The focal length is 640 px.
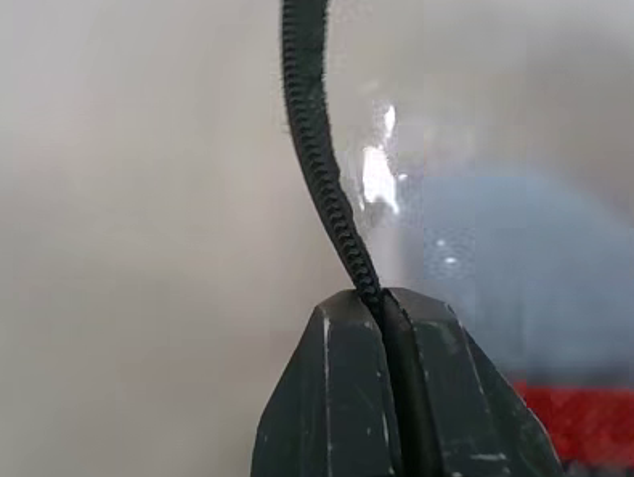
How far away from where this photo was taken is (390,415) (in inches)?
2.56

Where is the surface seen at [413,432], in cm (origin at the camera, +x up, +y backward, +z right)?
(-2.0, -6.5, 1.0)

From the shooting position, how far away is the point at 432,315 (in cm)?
8.0

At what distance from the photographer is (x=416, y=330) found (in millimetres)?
76

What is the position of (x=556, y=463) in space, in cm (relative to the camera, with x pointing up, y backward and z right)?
(-2.3, -6.3, 2.4)

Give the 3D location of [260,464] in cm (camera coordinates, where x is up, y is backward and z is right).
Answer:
(-2.3, -6.3, -0.6)

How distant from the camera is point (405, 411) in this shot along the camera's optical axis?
6.8 centimetres

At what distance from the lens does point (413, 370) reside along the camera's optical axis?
0.071m

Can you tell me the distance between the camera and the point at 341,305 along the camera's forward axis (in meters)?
0.084

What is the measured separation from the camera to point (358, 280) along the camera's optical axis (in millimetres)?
90

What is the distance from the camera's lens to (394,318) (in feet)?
0.265

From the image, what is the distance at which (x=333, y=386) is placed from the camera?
0.219 ft
